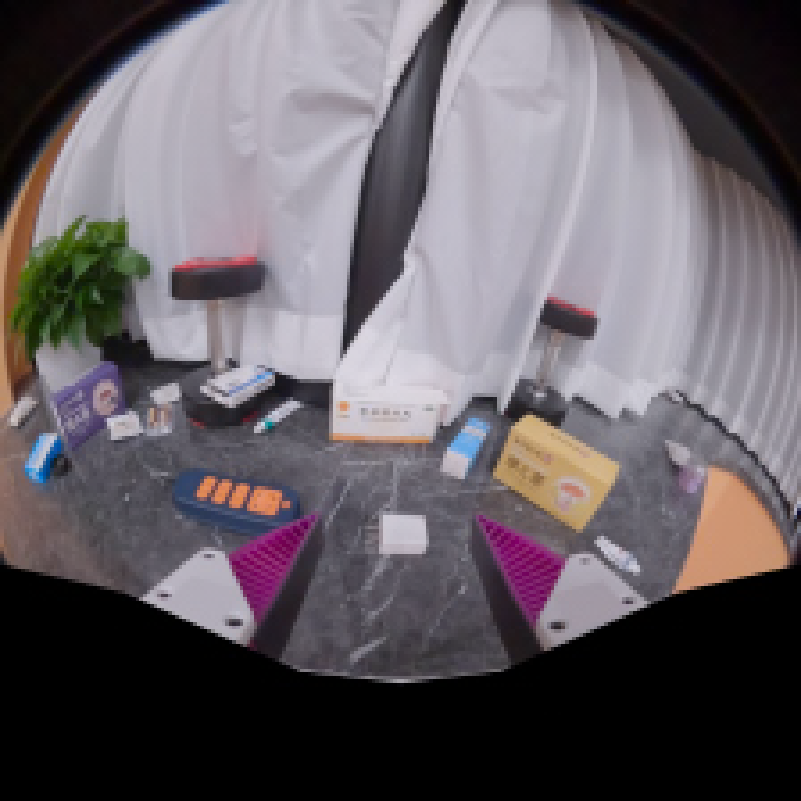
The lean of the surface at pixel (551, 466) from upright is 1°.
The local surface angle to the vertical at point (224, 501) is 85°.
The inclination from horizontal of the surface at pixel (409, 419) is 88°.
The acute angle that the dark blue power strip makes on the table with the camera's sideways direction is 2°.
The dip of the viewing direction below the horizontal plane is 29°.
